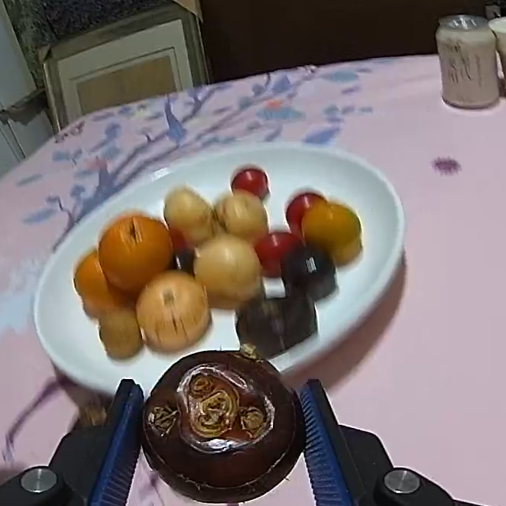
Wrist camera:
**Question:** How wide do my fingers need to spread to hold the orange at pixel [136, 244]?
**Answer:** 4.8 centimetres.

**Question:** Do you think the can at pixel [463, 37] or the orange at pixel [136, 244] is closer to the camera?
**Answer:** The orange.

